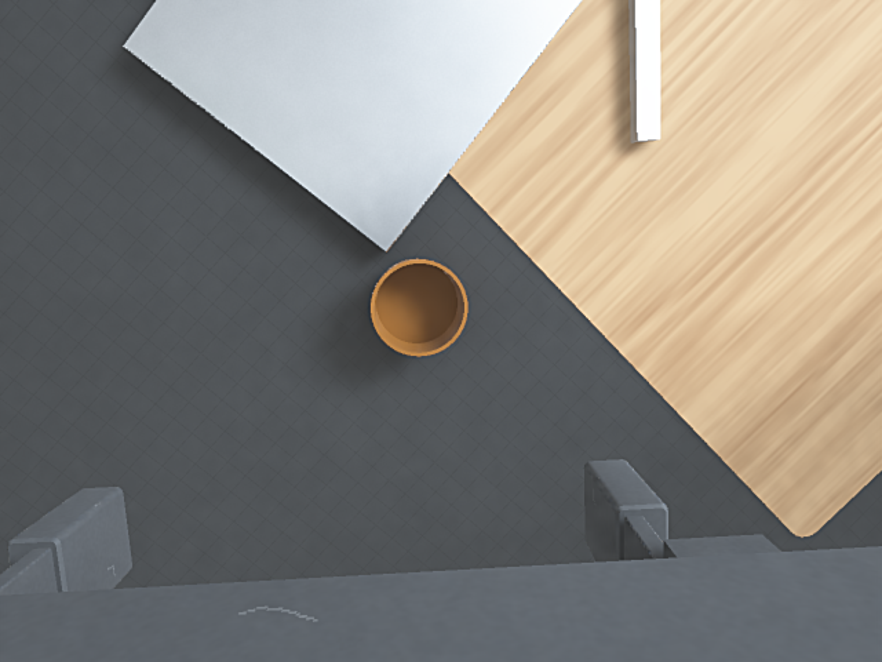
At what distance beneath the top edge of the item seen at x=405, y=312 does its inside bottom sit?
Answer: 2 centimetres
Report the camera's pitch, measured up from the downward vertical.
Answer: 10°
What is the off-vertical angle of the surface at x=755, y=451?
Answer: 90°
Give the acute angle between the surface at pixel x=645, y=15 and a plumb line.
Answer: 90°
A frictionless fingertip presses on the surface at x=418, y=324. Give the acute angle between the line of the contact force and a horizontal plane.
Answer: 90°
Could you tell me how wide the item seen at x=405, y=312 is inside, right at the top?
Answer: 4 centimetres
